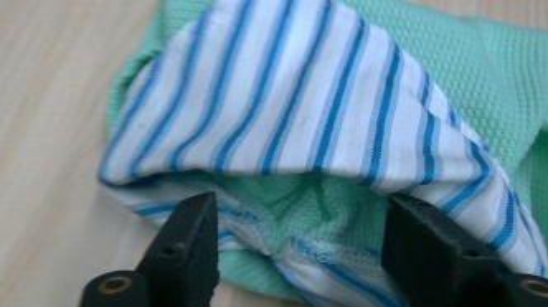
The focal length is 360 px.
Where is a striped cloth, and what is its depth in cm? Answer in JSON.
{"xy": [281, 94], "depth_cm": 9.8}
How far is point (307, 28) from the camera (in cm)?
10.3
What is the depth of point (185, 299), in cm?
7.1
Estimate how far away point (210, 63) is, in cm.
10.6
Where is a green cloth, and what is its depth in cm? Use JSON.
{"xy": [496, 63], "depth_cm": 13.0}
